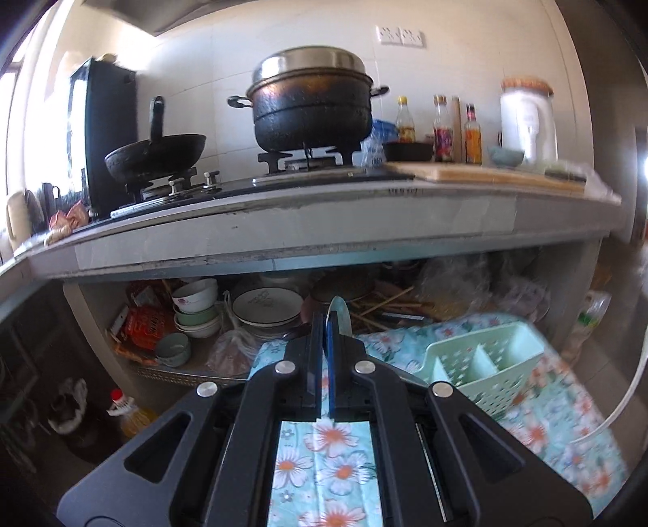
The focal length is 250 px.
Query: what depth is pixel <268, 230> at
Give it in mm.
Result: 306 mm.
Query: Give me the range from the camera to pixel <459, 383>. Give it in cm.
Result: 25.9 cm.
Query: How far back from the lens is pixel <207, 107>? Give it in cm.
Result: 72.3 cm.
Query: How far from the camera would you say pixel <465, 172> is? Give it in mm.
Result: 311 mm.
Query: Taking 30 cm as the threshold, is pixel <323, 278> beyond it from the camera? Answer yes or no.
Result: Yes.
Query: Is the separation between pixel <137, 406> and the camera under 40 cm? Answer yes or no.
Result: No.
